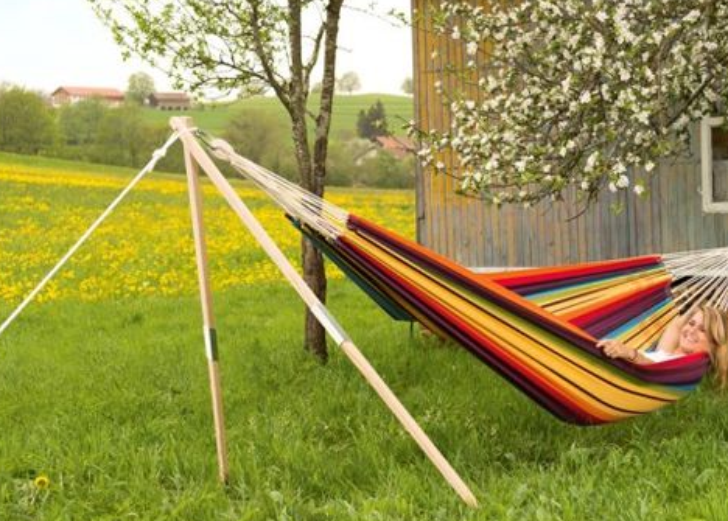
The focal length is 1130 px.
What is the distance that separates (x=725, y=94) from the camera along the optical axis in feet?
23.3

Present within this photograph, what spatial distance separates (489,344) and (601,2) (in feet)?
8.80

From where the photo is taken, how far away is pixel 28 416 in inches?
268

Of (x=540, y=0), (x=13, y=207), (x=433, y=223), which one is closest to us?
(x=540, y=0)

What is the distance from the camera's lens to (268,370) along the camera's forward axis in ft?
25.7

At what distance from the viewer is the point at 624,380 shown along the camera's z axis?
5.05 meters

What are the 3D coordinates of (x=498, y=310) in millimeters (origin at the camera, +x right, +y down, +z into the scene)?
(583, 215, 4895)

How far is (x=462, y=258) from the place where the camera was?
373 inches

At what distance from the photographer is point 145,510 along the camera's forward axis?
16.0 feet

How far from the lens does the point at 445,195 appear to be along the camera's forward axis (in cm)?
957

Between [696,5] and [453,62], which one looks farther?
[453,62]

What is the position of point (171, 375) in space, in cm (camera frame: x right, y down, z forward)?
(-132, 79, 790)

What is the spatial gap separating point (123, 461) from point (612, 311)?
275 centimetres

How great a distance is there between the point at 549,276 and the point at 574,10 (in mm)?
1699

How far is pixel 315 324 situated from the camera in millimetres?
8433

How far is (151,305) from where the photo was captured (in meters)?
12.2

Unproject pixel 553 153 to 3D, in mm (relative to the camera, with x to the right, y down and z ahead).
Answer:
(1161, -659, 6918)

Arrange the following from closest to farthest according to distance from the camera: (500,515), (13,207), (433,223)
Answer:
(500,515) → (433,223) → (13,207)

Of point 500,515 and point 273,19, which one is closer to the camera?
point 500,515

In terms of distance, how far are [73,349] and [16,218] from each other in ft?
36.7

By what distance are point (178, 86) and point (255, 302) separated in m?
4.86

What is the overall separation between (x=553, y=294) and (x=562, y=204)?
2.71m

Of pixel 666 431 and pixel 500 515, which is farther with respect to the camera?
pixel 666 431
